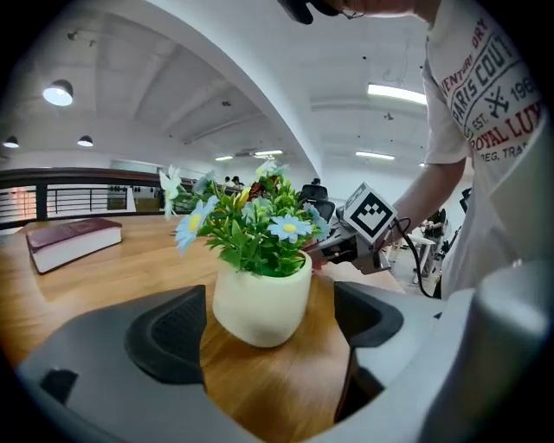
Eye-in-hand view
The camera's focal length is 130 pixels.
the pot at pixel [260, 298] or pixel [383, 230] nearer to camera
The pot at pixel [260, 298] is nearer.
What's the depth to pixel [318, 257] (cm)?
It's about 24.0 centimetres away.
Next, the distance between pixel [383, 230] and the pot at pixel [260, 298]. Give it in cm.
Roughly 20.5 centimetres.
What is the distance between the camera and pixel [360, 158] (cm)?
About 404.7 centimetres from the camera.
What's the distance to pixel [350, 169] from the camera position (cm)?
Looks like 428.4 centimetres.
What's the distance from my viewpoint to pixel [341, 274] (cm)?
Its depth is about 28.1 centimetres.
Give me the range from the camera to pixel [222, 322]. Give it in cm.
It's 11.5 centimetres away.
